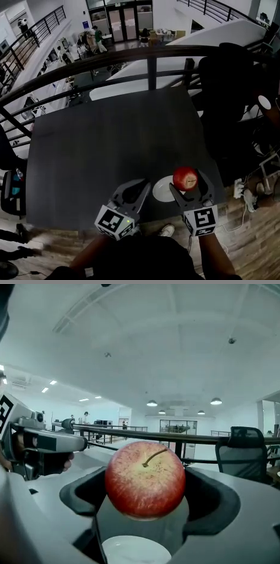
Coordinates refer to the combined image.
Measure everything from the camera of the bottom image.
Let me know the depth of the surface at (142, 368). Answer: approx. 340.5 cm
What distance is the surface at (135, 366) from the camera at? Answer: approx. 330.1 cm
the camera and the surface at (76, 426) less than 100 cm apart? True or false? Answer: false
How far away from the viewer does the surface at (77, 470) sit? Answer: approx. 55.3 cm
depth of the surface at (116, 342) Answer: approx. 218.2 cm
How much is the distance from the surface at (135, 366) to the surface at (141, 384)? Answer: approx. 131.3 cm
